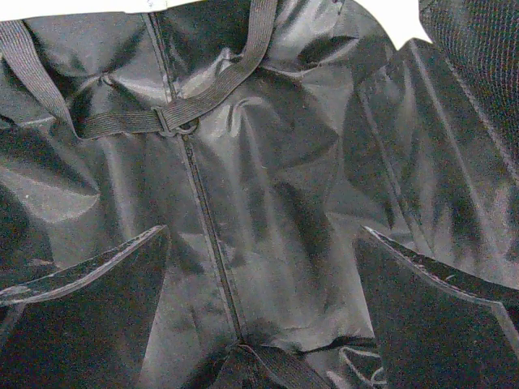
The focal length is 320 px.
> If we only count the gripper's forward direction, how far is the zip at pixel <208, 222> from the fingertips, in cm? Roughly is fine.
9 cm
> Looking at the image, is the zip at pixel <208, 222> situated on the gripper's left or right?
left
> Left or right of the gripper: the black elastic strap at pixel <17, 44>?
left
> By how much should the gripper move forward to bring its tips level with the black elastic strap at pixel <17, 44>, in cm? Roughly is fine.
15 cm
